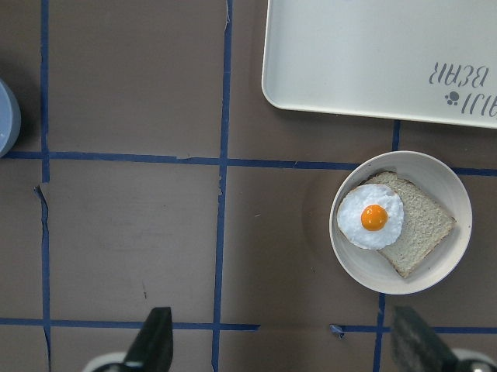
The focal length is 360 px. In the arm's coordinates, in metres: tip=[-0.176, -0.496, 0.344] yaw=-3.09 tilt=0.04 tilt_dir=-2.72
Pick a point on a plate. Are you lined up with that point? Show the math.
Plate: at (425, 170)
Where the gripper would land: (249, 205)
Offset right in the image ≈ 0.243 m
Offset up in the image ≈ 0.049 m
Image right, in the arm's axes = (cos(yaw), sin(yaw)) = (cos(-3.09), sin(-3.09)) = (-0.999, -0.052)
Image up, in the arm's axes = (-sin(yaw), cos(yaw)) = (0.052, -0.999)
Move = offset right * image right + offset up * image up = 0.243 * (-0.999, -0.052) + 0.049 * (0.052, -0.999) = (-0.240, -0.062) m
Target = tip + move = (-0.176, -0.496) + (-0.240, -0.062) = (-0.416, -0.558) m
Length of the move = sqrt((-0.240)^2 + (-0.062)^2) = 0.248 m
Lined up (within 0.02 m)? 0.248 >= 0.02, so no
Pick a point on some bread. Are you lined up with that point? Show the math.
Bread: at (429, 224)
Where the gripper would land: (249, 205)
Offset right in the image ≈ 0.249 m
Offset up in the image ≈ -0.026 m
Image right, in the arm's axes = (cos(yaw), sin(yaw)) = (cos(-3.09), sin(-3.09)) = (-0.999, -0.052)
Image up, in the arm's axes = (-sin(yaw), cos(yaw)) = (0.052, -0.999)
Move = offset right * image right + offset up * image up = 0.249 * (-0.999, -0.052) + (-0.026) * (0.052, -0.999) = (-0.250, 0.013) m
Target = tip + move = (-0.176, -0.496) + (-0.250, 0.013) = (-0.426, -0.483) m
Length of the move = sqrt((-0.250)^2 + 0.013^2) = 0.250 m
Lined up (within 0.02 m)? 0.250 >= 0.02, so no
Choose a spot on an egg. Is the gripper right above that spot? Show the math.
Egg: at (370, 215)
Where the gripper would land: (249, 205)
Offset right in the image ≈ 0.160 m
Offset up in the image ≈ -0.009 m
Image right, in the arm's axes = (cos(yaw), sin(yaw)) = (cos(-3.09), sin(-3.09)) = (-0.999, -0.052)
Image up, in the arm's axes = (-sin(yaw), cos(yaw)) = (0.052, -0.999)
Move = offset right * image right + offset up * image up = 0.160 * (-0.999, -0.052) + (-0.009) * (0.052, -0.999) = (-0.160, 0.001) m
Target = tip + move = (-0.176, -0.496) + (-0.160, 0.001) = (-0.336, -0.495) m
Length of the move = sqrt((-0.160)^2 + 0.001^2) = 0.160 m
Lined up (within 0.02 m)? 0.160 >= 0.02, so no
